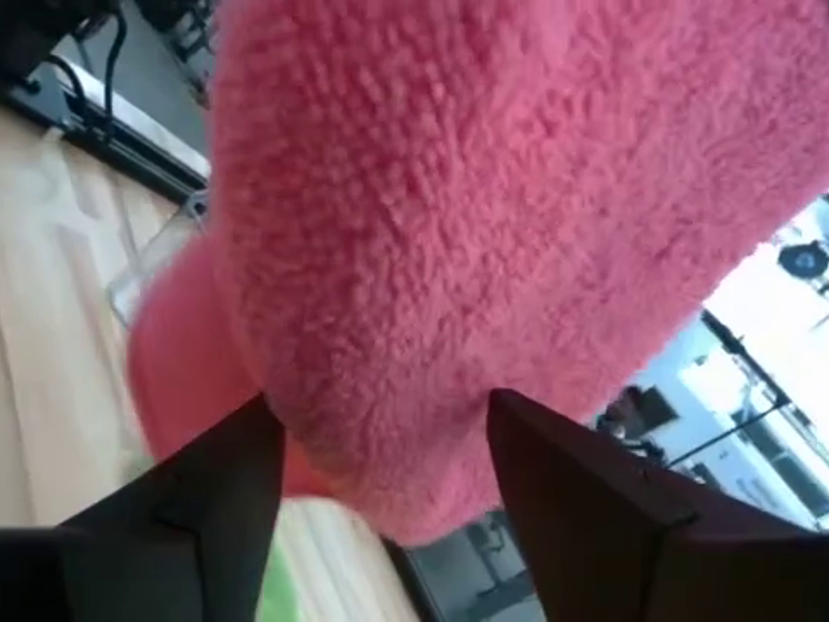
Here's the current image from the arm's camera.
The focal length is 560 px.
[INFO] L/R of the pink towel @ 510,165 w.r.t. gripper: right
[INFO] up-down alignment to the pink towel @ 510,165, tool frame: up by 5 centimetres
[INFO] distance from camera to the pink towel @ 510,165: 8 centimetres
